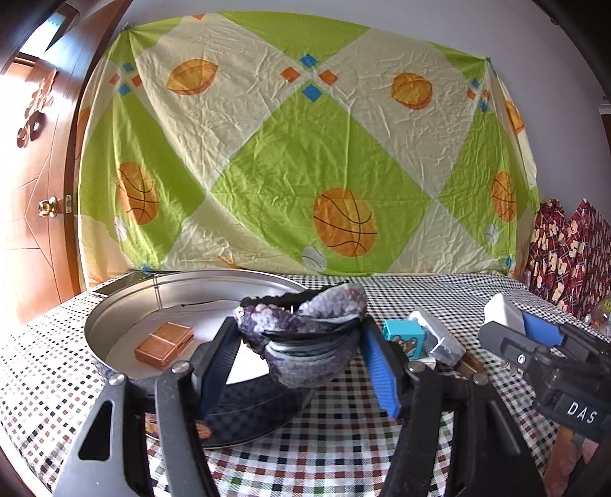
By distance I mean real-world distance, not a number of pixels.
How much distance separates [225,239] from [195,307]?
22.6 cm

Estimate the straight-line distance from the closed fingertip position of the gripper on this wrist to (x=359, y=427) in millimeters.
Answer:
116

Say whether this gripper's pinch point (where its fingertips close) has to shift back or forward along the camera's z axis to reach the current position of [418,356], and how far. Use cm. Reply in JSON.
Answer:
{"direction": "forward", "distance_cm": 7.2}

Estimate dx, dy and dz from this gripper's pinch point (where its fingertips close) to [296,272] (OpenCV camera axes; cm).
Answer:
(-0.5, -0.9, 43.4)

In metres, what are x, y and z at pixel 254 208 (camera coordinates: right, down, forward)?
(-0.097, -0.117, 0.503)

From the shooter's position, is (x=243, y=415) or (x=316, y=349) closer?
(x=316, y=349)

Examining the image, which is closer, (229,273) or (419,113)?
(229,273)

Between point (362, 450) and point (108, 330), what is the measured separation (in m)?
0.296

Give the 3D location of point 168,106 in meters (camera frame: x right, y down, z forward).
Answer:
(-0.316, -0.379, 0.411)

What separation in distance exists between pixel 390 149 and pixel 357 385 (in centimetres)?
49.6

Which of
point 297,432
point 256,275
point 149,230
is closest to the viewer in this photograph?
point 297,432

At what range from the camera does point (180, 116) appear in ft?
1.387

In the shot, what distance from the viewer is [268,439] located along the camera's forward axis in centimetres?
14.1

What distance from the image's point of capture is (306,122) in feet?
1.476

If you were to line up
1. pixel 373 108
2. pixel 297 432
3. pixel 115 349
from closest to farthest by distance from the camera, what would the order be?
pixel 297 432 → pixel 115 349 → pixel 373 108

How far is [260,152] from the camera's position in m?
0.463

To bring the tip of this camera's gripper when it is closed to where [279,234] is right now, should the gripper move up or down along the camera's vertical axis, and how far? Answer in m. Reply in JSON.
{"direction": "up", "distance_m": 0.095}

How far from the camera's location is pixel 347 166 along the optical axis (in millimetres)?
480

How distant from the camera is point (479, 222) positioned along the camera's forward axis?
0.523m

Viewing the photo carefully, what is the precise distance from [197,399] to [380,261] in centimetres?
54.8

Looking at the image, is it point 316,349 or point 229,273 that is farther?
point 229,273

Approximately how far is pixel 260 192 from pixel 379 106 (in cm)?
35.8

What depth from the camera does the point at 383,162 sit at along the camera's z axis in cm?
48.1

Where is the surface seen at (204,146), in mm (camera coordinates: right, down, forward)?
(-213, -259, 450)

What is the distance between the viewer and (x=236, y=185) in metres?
0.483

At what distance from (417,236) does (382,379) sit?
1.780ft

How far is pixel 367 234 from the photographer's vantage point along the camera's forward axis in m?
0.528
